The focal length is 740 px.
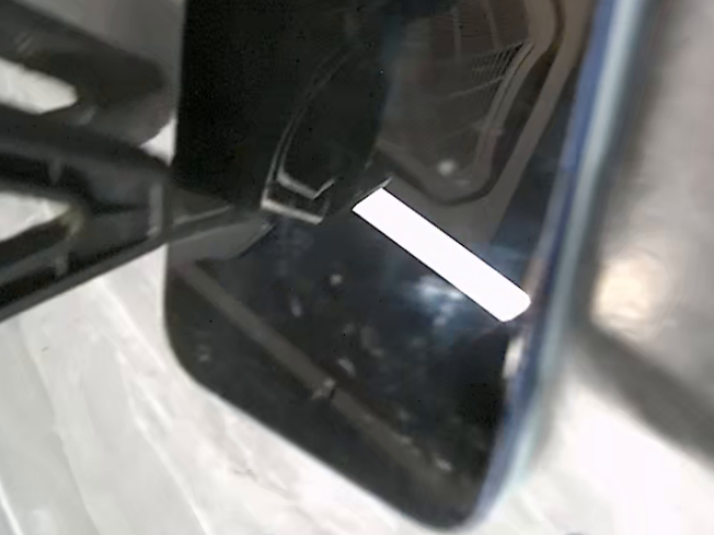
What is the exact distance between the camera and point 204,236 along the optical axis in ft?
0.470

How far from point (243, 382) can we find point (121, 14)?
2.99 inches

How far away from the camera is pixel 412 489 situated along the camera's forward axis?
0.454ft

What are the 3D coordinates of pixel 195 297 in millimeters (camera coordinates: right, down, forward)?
(-32, 4, 154)

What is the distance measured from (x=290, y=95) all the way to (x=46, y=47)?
4.8 centimetres

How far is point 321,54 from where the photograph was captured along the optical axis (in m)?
0.118

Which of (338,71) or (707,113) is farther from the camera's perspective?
(338,71)

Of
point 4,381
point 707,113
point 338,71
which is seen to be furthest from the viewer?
point 4,381

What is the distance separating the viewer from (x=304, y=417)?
0.148 meters

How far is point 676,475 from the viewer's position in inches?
4.50

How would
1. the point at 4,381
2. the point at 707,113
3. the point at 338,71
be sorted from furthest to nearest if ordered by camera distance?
the point at 4,381 > the point at 338,71 > the point at 707,113

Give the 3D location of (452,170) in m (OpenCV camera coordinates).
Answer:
(0.016, -0.015, 0.113)

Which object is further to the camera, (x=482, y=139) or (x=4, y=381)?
(x=4, y=381)

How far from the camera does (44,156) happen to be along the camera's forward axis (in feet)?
0.372

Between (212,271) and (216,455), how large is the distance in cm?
5.2

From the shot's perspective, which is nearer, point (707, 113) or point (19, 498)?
point (707, 113)

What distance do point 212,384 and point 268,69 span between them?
0.220 ft

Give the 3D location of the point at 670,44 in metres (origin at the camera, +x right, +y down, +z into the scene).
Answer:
(0.042, -0.028, 0.093)

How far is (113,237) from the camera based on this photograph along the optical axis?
12.8 centimetres

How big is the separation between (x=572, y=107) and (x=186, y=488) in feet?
0.449

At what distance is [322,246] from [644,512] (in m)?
0.066

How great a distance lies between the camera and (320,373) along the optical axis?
0.465 ft

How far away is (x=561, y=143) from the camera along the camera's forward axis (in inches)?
4.01
